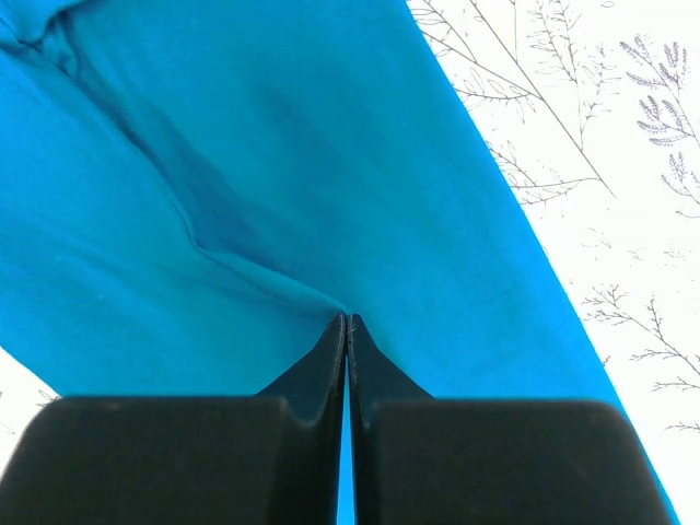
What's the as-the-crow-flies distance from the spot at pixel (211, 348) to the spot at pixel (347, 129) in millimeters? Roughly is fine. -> 98 mm.
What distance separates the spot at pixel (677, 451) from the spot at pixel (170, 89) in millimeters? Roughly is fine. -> 295 mm.
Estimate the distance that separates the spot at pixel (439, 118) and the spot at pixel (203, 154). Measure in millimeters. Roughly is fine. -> 83 mm.
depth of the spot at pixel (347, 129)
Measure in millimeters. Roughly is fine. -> 150 mm.
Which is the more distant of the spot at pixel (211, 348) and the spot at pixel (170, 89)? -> The spot at pixel (211, 348).
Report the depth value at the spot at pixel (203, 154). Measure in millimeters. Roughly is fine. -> 147 mm.
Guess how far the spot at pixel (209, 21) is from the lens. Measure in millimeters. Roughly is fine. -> 133 mm.
